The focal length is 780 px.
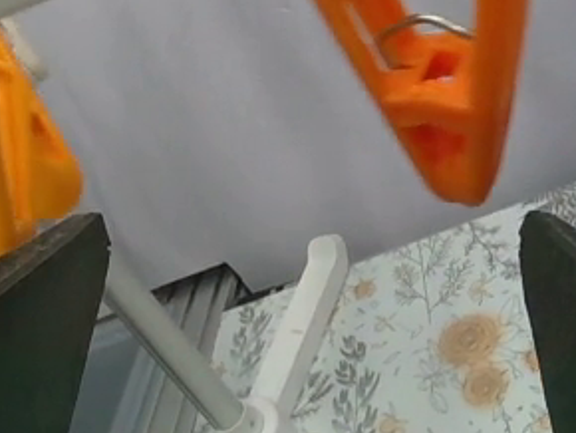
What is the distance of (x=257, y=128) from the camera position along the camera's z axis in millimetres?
642

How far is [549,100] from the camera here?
22.82 inches

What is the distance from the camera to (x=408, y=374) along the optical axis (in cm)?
53.5

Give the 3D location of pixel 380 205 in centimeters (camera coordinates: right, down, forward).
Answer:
(7.9, -1.0, 66.5)

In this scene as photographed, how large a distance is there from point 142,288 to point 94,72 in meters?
0.240

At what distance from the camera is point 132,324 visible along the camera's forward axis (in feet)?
1.550

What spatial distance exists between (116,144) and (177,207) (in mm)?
81

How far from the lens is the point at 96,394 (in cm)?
72.9

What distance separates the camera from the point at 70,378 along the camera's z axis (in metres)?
0.133

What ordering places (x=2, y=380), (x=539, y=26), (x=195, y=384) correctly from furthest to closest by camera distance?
1. (x=539, y=26)
2. (x=195, y=384)
3. (x=2, y=380)

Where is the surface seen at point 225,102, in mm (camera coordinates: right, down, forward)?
(-51, -93, 632)

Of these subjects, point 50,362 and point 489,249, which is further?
point 489,249

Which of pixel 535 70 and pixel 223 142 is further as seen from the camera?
pixel 223 142

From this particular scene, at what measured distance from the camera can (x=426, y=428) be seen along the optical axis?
49.5cm

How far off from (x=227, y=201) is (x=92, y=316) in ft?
1.817

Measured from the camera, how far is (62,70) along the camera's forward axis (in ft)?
2.087

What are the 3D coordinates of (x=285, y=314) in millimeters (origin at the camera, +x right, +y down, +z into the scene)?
(-2, 76, 623)

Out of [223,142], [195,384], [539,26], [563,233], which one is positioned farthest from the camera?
[223,142]

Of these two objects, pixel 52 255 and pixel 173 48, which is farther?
pixel 173 48

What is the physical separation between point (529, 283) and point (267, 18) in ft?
1.526

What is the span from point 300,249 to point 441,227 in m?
0.130

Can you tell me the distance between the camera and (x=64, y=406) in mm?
130

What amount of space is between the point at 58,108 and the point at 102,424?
0.888ft
